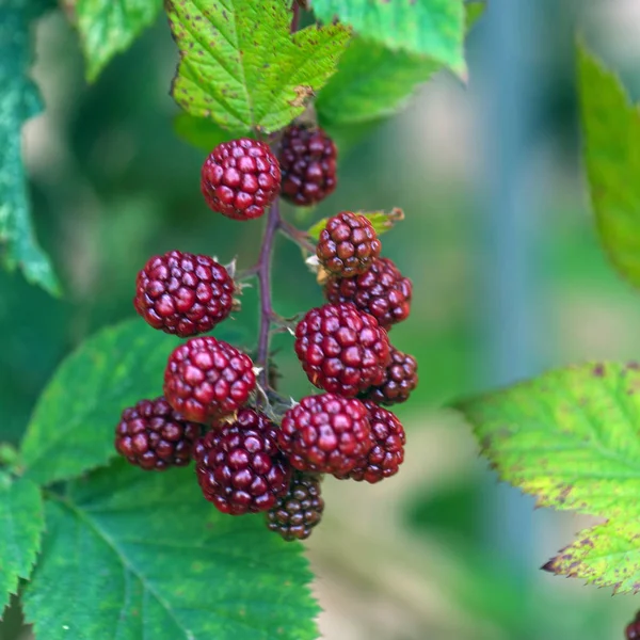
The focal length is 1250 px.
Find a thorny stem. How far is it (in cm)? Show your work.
Position in the image: (267, 288)
Endpoints: (260, 384), (277, 198)
Size in the image = √((277 − 260)² + (384 − 198)²) = 187 px
True size ≈ 2.9 cm
Distance from the camera = focal length × true size ÷ size in the image = 1250 × 2.9 ÷ 187 = 19.4 cm
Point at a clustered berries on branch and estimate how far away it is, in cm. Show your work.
Position in the image: (243, 390)
Endpoints: (269, 528), (294, 125)
Size in the image = √((294 − 269)² + (528 − 125)²) = 404 px
True size ≈ 6.0 cm
Distance from the camera = focal length × true size ÷ size in the image = 1250 × 6.0 ÷ 404 = 18.6 cm
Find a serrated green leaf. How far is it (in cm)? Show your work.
Position in the image: (93, 400)
Endpoints: (29, 477), (150, 330)
Size in the image = √((150 − 29)² + (477 − 330)²) = 190 px
True size ≈ 3.6 cm
Distance from the camera = focal length × true size ÷ size in the image = 1250 × 3.6 ÷ 190 = 23.7 cm
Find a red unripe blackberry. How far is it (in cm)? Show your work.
Position in the image: (242, 464)
Endpoints: (241, 409), (243, 512)
Size in the image = √((243 − 241)² + (512 − 409)²) = 103 px
True size ≈ 1.5 cm
Distance from the camera = focal length × true size ÷ size in the image = 1250 × 1.5 ÷ 103 = 18.2 cm
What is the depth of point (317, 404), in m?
0.178
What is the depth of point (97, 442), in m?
0.232
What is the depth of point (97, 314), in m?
0.293
